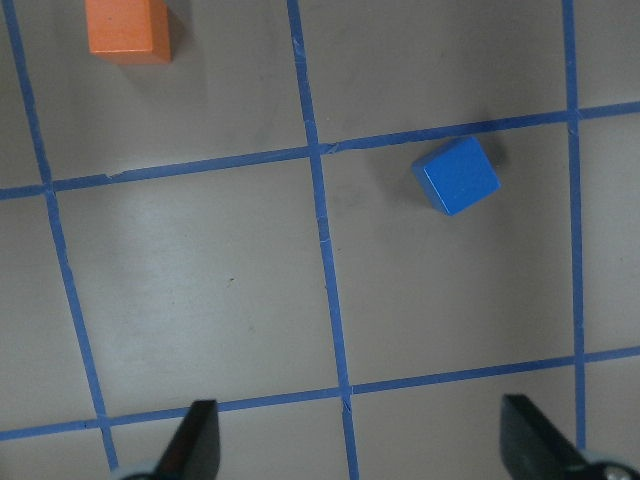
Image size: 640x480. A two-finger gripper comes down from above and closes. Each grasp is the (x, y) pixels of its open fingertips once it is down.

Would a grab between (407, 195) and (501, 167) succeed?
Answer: Yes

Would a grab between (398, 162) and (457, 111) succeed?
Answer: No

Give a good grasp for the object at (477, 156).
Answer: [[415, 196], [487, 153]]

